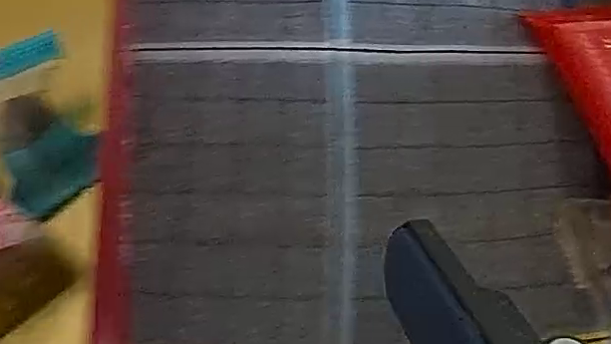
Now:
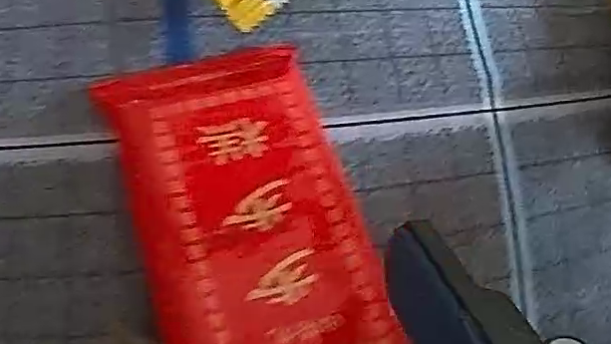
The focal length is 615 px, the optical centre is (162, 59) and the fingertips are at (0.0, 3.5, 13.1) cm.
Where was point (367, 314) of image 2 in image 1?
out of view
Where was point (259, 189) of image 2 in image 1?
out of view
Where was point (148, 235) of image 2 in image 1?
[593, 106]
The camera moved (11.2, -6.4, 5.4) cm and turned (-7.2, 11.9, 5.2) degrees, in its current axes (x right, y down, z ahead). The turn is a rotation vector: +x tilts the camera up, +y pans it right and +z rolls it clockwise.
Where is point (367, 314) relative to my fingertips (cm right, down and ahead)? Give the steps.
Same point in image 1: out of view, so can't triangulate
Depth by eye ≈ 12.7 cm
Right of the camera ≈ 4.7 cm
Down from the camera ≈ 5.9 cm
Offset = (right, down, depth) − fingertips = (4.7, 5.9, 12.7) − (0.0, 3.5, 13.1) = (4.7, 2.4, -0.4) cm
Between the fingers? no
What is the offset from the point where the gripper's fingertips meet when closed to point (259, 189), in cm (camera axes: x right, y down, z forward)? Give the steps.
Same point in image 1: out of view, so can't triangulate
Depth by eye ≈ 15.0 cm
Right of the camera = (x − centre x) × depth ÷ focal length = (259 − 162) × 15.0 ÷ 615 = 2.4 cm
Down from the camera = (y − centre y) × depth ÷ focal length = (189 − 59) × 15.0 ÷ 615 = 3.2 cm
Offset = (right, down, depth) − fingertips = (2.4, 3.2, 15.0) − (0.0, 3.5, 13.1) = (2.4, -0.3, 1.9) cm
Between the fingers? no
